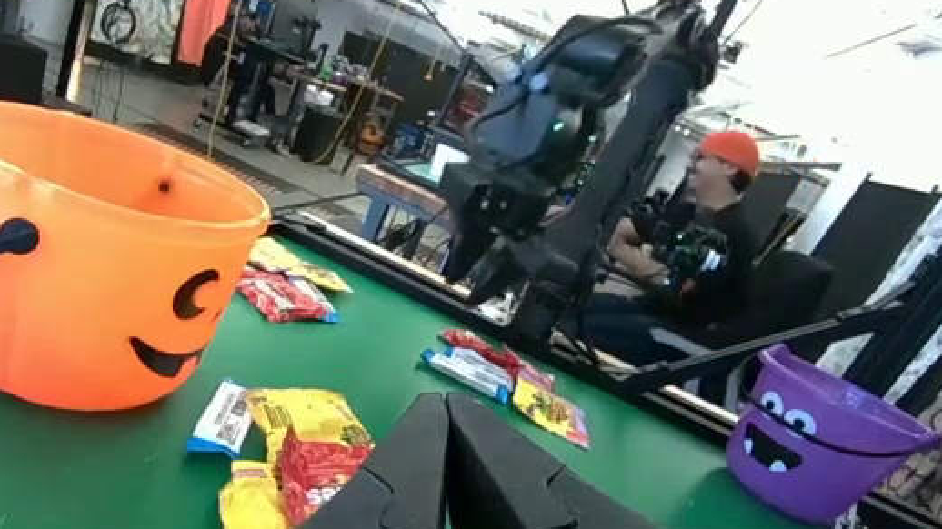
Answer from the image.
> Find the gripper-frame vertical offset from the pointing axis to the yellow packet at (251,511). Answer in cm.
Down by 14.2 centimeters.
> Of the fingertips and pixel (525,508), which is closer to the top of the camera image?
The fingertips.
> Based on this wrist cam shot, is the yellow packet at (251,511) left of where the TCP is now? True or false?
True.
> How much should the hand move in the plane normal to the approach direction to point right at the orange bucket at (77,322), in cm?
Left by 16.7 centimeters and down by 4.5 centimeters.
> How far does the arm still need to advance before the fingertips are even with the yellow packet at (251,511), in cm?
15.5 centimeters.
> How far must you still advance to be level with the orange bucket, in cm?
17.4 centimeters.
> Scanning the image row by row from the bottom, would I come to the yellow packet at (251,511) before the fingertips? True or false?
True.
